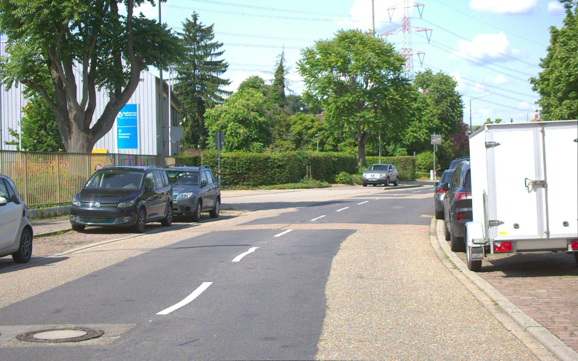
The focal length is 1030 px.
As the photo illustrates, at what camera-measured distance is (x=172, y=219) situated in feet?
91.7

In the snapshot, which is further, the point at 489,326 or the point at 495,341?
the point at 489,326

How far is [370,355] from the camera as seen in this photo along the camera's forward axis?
8.34 metres

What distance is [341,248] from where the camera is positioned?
19.3 metres

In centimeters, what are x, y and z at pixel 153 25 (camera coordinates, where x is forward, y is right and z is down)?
(3618, -470, -528)

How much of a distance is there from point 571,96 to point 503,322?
2830 cm

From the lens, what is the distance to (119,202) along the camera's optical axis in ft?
81.8

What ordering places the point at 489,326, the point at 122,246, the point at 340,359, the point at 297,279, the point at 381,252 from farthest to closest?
the point at 122,246
the point at 381,252
the point at 297,279
the point at 489,326
the point at 340,359

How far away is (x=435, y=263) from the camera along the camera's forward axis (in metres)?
16.8

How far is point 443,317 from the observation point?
1063 cm

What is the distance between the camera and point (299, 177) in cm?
6765

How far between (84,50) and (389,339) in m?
27.2

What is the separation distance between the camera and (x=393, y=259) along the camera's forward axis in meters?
17.5

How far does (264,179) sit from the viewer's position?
66321mm

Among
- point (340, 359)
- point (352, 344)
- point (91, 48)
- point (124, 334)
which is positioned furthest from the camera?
point (91, 48)

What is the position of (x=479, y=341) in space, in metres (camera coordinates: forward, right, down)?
(9.14, 1.71, 1.45)

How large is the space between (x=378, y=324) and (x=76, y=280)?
19.2ft

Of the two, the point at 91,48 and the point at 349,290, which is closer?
the point at 349,290

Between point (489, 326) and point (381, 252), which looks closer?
point (489, 326)

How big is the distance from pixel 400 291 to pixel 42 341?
5.11 m

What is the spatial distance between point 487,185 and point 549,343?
6.45 metres

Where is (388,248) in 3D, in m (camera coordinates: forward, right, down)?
(19.71, 1.94, 1.37)

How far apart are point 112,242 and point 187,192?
26.9 ft
